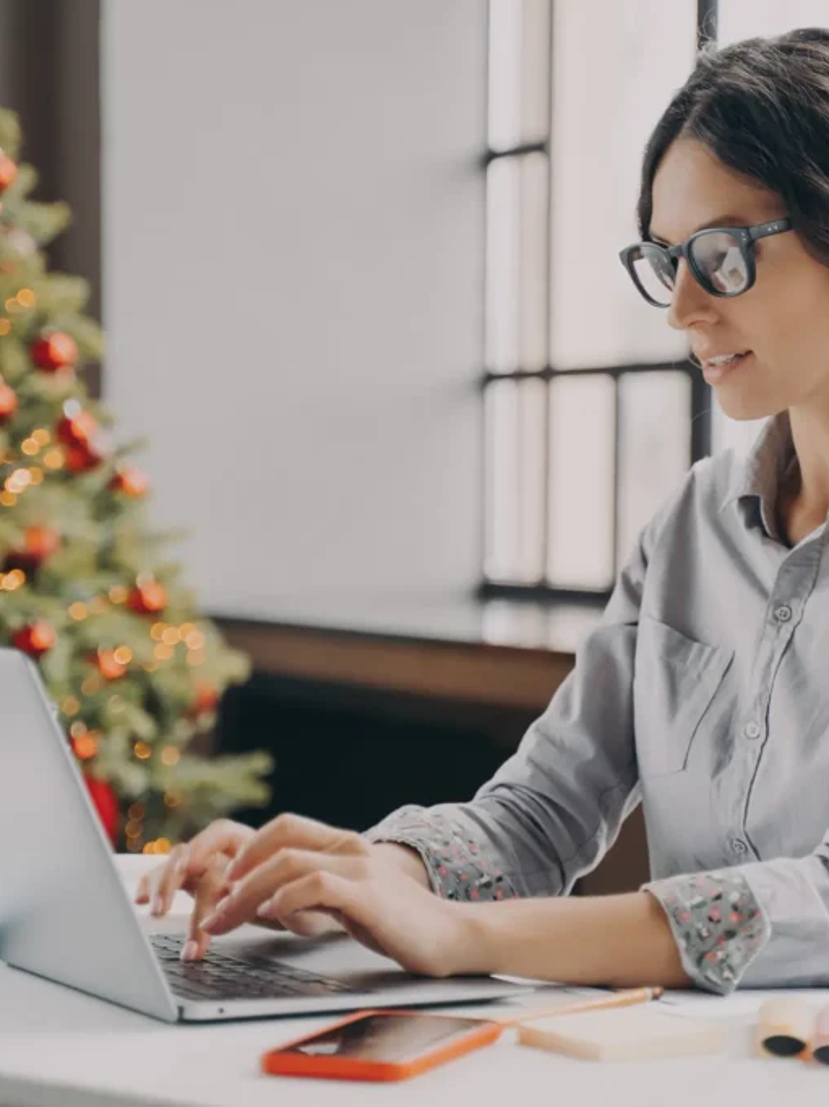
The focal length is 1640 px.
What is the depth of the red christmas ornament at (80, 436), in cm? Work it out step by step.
Edge pixels: (71, 399), (88, 470)
True size across the view ~ 12.6 cm
Apparent size = sqrt((88 - 71)**2 + (470 - 399)**2) = 73 px
Distance from the camera = focal length * true size / apparent size = 1640 * 12.6 / 73 = 283.1 cm
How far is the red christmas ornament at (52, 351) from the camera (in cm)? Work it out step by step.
Edge pixels: (31, 351), (78, 351)
True size across the view ~ 8.3 cm
Apparent size = 78 - 31 = 47 px
Distance from the camera = focal length * true size / apparent size = 1640 * 8.3 / 47 = 289.6 cm
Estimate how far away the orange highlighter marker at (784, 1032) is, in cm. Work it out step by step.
Edge pixels: (783, 999), (783, 1058)
True size across the view ~ 3.0 cm
Apparent size = 1058 - 999 = 59 px
Distance from the camera = focal length * true size / apparent size = 1640 * 3.0 / 59 = 83.4 cm
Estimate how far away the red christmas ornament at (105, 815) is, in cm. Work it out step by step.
Edge pixels: (85, 774), (116, 847)
True size across the view ~ 13.3 cm
Apparent size = sqrt((116 - 85)**2 + (847 - 774)**2) = 79 px
Distance from the camera = focal length * true size / apparent size = 1640 * 13.3 / 79 = 276.1 cm
